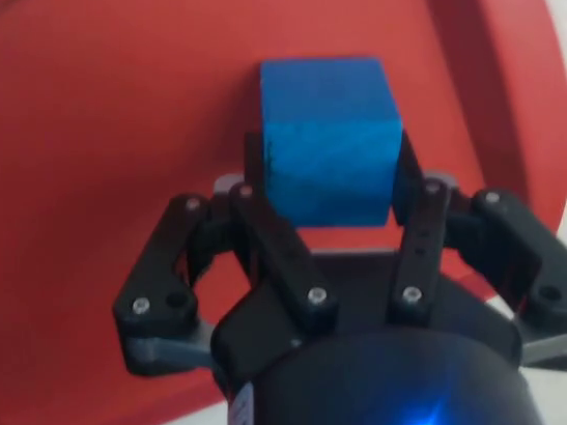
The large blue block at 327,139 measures 4.5 centimeters across.
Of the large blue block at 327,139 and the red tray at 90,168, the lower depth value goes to the large blue block.
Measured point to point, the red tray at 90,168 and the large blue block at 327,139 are 12.4 centimeters apart.
